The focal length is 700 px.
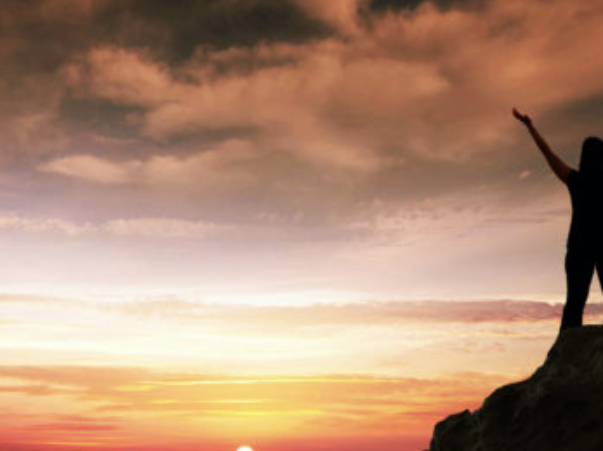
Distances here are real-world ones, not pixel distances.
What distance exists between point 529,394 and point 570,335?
31.9 inches

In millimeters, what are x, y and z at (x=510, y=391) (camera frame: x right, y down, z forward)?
(2155, 1722, 7330)

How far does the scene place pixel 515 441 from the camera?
6.54m

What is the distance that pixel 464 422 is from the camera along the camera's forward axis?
25.1 feet

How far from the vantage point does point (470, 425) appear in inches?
297

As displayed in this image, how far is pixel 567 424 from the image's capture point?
6.25 m

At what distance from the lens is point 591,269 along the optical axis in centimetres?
843

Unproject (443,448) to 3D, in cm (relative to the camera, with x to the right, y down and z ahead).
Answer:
(153, 241, 758)

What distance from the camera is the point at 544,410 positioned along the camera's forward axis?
21.2ft

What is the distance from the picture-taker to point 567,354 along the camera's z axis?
709cm

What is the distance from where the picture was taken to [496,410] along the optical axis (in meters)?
7.13

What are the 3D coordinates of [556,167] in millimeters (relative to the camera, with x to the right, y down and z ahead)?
(3147, -720, 8775)

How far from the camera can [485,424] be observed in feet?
23.1
